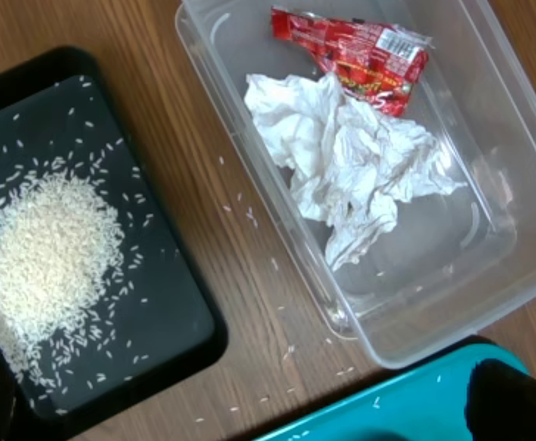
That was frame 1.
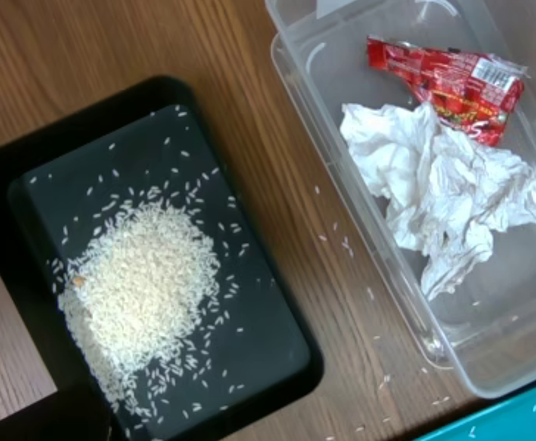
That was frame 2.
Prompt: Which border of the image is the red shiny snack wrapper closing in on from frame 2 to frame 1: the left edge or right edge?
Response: Left edge.

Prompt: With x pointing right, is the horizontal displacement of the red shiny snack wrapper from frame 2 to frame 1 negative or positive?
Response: Negative.

